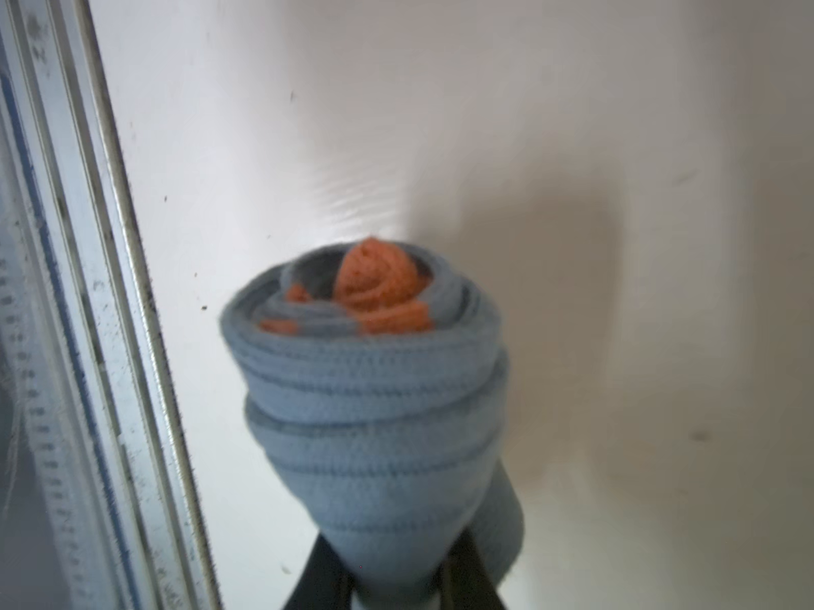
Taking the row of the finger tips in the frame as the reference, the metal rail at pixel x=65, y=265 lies above it.
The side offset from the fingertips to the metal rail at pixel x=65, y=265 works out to 7 inches left.
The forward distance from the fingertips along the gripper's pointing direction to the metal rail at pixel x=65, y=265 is 5 inches.
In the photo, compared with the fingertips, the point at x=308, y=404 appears higher.
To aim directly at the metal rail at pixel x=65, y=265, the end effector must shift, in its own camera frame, up.
